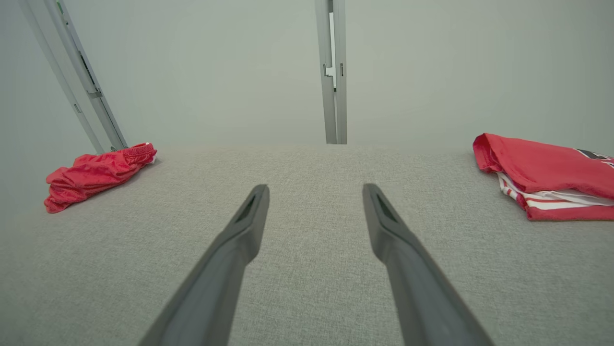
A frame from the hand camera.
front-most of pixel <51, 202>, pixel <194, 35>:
pixel <51, 202>
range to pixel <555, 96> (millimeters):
594
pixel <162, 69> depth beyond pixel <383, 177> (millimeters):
526
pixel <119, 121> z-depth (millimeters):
1083
